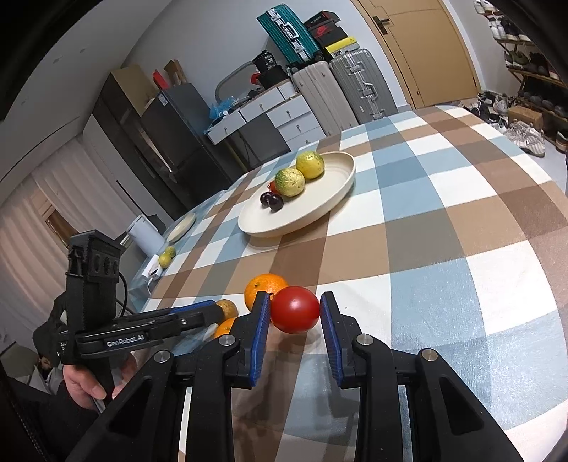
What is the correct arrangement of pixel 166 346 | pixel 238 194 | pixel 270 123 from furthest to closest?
1. pixel 270 123
2. pixel 238 194
3. pixel 166 346

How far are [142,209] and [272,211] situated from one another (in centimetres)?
343.4

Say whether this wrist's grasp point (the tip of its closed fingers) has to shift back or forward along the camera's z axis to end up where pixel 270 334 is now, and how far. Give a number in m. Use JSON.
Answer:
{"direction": "forward", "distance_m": 0.050}

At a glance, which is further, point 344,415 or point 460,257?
point 460,257

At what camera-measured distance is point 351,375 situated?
6.4cm

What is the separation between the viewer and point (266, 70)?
1.332m

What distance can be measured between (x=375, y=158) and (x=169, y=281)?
0.448 m

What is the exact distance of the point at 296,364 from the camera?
0.146 metres

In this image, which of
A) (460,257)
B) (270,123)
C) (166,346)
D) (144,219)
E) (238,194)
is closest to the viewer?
(460,257)

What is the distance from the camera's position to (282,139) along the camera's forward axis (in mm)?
2155

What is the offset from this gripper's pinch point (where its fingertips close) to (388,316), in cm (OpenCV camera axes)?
(6.5, 1.3, 0.8)

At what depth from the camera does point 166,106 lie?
1.545 metres

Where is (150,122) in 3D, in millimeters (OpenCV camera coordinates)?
(-1554, -1333, 1694)

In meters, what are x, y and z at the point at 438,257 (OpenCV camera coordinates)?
(0.113, 0.009, 0.144)

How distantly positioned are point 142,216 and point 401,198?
127.2 cm

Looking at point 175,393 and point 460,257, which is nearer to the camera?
point 175,393

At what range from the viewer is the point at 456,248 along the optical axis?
0.454 ft

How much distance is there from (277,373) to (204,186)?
244.5cm

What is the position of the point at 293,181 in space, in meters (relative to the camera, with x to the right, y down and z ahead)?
(-0.002, -0.096, 0.314)

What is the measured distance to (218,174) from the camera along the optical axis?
6.792 ft

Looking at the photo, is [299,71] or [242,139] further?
[242,139]

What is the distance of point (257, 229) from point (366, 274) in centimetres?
18.8

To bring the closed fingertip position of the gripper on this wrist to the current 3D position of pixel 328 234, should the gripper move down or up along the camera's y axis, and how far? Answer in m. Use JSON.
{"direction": "up", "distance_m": 0.049}

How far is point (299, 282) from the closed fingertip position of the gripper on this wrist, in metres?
0.079

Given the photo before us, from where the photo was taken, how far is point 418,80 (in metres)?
1.388

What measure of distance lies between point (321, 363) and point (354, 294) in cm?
6.0

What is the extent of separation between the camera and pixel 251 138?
2.196m
